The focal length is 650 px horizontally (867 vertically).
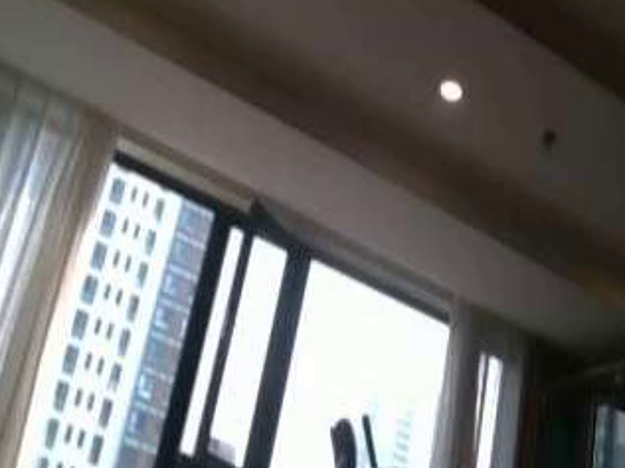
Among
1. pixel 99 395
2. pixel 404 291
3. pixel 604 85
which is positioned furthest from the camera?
pixel 404 291

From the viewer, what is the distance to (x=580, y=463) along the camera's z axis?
3968mm

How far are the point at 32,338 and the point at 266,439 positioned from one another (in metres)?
1.472

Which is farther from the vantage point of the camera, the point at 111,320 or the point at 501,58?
the point at 111,320

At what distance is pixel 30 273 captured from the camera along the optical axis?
12.166ft

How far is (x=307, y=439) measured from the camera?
4218 mm

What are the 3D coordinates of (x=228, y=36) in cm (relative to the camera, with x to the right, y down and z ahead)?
(-42.1, -73.2, 332.6)

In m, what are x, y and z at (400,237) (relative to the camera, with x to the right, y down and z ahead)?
(0.551, 0.026, 4.062)

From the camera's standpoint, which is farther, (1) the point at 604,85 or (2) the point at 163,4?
(2) the point at 163,4

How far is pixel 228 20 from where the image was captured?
3.276 m

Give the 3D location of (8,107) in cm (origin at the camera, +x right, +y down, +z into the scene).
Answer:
(-180.6, -55.5, 392.4)

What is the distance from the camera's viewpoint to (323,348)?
4.451 metres

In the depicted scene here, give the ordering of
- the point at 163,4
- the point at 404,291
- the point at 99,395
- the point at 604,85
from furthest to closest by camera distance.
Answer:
the point at 404,291 → the point at 99,395 → the point at 163,4 → the point at 604,85

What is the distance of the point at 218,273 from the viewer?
4317mm

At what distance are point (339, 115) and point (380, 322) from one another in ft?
5.073

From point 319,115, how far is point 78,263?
1569 mm

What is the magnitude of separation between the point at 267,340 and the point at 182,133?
116.0 centimetres

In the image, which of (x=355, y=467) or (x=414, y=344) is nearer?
(x=355, y=467)

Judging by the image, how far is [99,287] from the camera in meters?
4.011

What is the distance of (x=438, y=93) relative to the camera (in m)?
3.211

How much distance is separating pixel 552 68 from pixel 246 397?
7.798ft

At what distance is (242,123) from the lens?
3531mm

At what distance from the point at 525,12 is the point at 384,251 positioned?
5.792ft
